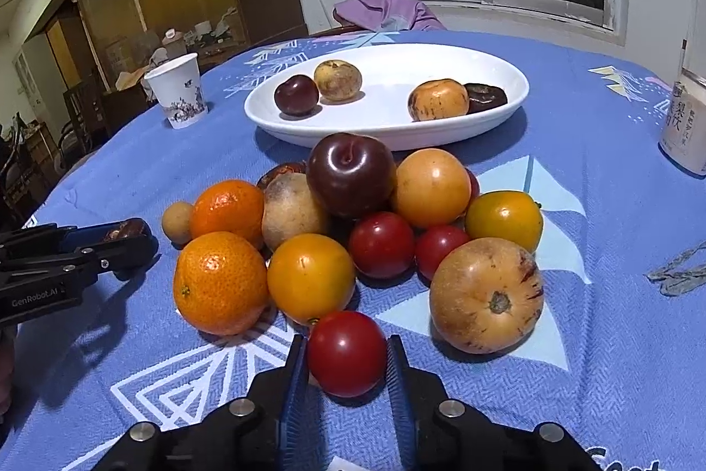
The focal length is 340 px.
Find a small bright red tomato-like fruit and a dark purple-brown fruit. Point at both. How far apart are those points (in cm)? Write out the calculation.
Small bright red tomato-like fruit: at (347, 356), depth ≈ 11.0 cm
Dark purple-brown fruit: at (350, 170), depth ≈ 13.5 cm
Gap across the image ≈ 7.0 cm
Depth gap = 13.5 - 11.0 = 2.5 cm
Total distance = √(gap across the image² + depth gap²) = √(7.0² + 2.5²) = 7.4 cm
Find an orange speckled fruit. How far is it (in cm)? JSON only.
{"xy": [220, 275], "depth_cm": 12.8}
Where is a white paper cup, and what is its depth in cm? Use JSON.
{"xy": [175, 84], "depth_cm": 31.9}
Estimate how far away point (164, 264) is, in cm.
19.5
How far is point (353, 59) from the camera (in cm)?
35.1
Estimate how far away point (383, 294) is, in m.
0.156
